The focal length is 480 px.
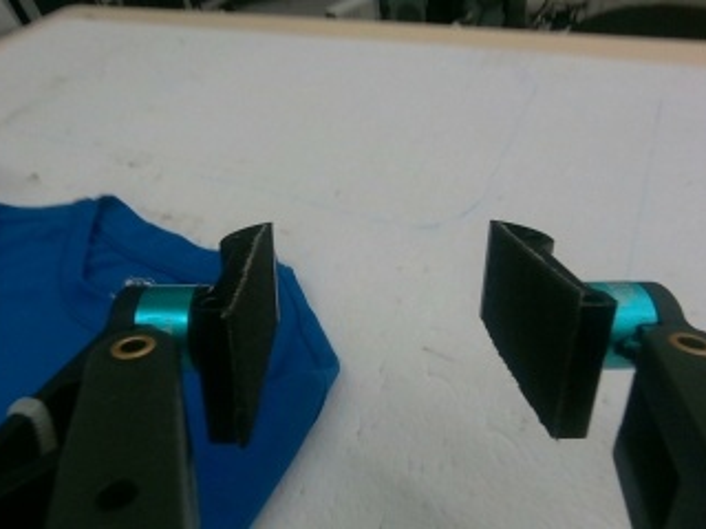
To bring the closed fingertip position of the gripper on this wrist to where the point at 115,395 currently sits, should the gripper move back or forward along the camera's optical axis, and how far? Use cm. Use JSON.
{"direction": "back", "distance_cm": 5.2}

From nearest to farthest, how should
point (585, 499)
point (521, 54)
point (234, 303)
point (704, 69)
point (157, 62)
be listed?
point (234, 303)
point (585, 499)
point (704, 69)
point (521, 54)
point (157, 62)

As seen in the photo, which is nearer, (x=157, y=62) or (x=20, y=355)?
(x=20, y=355)

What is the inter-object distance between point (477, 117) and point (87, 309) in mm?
249

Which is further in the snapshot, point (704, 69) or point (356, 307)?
point (704, 69)

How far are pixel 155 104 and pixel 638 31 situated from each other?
0.830m

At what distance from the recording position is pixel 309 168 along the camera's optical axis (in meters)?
0.290

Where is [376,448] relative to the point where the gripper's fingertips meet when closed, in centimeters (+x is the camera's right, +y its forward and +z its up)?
(0.4, 5.8, -5.9)

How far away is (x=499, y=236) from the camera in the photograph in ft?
0.338

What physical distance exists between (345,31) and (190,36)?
0.546 ft

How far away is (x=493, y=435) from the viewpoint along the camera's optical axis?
169 millimetres

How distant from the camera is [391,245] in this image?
23.7 centimetres

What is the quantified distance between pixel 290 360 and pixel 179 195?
0.499 feet

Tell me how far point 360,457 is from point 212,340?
11.1cm

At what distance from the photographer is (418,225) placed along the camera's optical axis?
9.62 inches

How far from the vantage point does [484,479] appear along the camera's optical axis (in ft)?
0.522

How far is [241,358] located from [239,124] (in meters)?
0.292

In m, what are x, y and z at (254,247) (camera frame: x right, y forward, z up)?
(-0.020, 0.095, 0.003)

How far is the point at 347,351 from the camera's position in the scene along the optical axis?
0.653ft

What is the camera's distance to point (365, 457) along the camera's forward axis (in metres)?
0.169

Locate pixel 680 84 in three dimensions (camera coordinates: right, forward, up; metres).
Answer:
(0.200, 0.299, 0.110)

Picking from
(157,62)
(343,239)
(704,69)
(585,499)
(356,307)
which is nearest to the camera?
(585,499)

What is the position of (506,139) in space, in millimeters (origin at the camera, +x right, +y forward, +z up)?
(90, 285, 73)

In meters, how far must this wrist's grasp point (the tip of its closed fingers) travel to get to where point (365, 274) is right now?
0.114

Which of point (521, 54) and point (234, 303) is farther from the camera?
point (521, 54)

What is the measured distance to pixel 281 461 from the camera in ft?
0.534

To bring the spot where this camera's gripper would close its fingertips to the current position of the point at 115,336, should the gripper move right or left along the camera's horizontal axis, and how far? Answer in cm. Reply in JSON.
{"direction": "left", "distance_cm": 4.1}
